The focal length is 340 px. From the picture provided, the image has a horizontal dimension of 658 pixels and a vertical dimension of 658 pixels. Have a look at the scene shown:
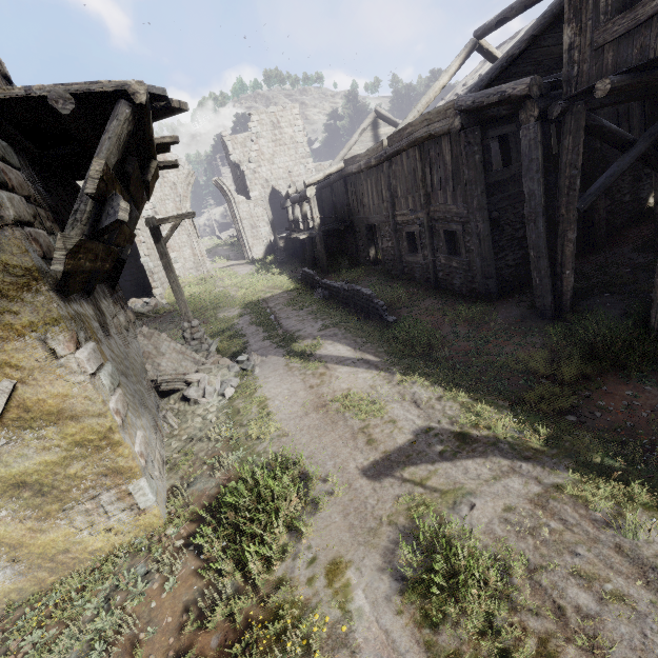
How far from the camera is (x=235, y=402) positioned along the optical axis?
8327 mm

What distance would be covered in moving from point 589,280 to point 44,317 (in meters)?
12.3

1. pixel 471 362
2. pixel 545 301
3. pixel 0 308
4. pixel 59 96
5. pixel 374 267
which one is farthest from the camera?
pixel 374 267

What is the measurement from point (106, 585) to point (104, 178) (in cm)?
548

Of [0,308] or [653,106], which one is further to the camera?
[653,106]

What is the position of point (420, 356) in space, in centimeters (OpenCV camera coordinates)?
(230, 68, 850)

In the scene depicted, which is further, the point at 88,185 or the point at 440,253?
the point at 440,253

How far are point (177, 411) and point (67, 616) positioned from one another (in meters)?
4.70

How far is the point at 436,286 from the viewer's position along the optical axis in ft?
42.6

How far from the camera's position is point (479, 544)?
391 centimetres

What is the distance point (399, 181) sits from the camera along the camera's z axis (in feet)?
44.5

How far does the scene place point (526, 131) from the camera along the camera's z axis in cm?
798

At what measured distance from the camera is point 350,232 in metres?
19.9

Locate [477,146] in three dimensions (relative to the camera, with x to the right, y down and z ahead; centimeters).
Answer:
(424, -521, 963)

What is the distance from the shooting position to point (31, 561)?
464 centimetres

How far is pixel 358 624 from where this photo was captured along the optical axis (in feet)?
11.4

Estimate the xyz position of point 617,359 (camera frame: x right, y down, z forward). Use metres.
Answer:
(5.61, 0.59, 6.61)

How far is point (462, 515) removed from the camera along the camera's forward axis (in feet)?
14.2

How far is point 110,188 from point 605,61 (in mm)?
9359

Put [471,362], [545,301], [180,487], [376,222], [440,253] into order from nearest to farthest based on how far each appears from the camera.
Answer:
[180,487] < [471,362] < [545,301] < [440,253] < [376,222]

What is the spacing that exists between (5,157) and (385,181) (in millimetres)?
12871

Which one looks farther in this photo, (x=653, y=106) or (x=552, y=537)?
(x=653, y=106)

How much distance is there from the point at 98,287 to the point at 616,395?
9917 mm
